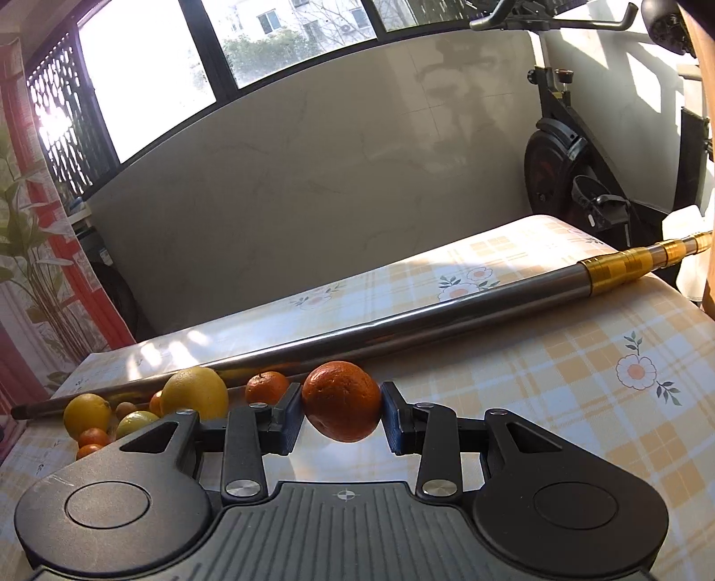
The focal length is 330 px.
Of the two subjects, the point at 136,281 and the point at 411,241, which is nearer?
the point at 411,241

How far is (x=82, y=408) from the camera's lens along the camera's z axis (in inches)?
10.70

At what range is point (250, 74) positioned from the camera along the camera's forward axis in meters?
1.184

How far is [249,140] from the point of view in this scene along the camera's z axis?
1.199 metres

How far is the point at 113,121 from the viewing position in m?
1.275

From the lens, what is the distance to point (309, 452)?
202 millimetres

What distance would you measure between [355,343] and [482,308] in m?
0.100

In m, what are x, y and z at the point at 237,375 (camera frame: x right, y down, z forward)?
(-0.091, 0.055, 0.279)

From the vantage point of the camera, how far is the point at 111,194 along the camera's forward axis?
1.329m

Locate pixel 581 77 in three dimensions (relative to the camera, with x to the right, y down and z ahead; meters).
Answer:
(0.813, -0.798, 0.694)

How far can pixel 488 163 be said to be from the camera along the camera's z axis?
3.839 ft

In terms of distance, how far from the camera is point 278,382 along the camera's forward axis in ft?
0.799

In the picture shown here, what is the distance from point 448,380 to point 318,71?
129.2 cm

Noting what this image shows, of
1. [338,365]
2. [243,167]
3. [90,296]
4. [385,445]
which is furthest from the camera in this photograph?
[243,167]

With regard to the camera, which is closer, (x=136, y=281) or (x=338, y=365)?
(x=338, y=365)

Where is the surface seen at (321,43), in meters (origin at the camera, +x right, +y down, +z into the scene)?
(-0.091, -1.163, 1.093)

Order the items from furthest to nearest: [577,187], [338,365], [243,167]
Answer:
1. [243,167]
2. [577,187]
3. [338,365]

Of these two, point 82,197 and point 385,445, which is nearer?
point 385,445

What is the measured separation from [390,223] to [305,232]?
0.359 meters

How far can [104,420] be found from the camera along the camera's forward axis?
0.287m

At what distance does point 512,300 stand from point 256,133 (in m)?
1.287

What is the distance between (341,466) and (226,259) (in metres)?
1.430

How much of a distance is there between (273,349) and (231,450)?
203mm
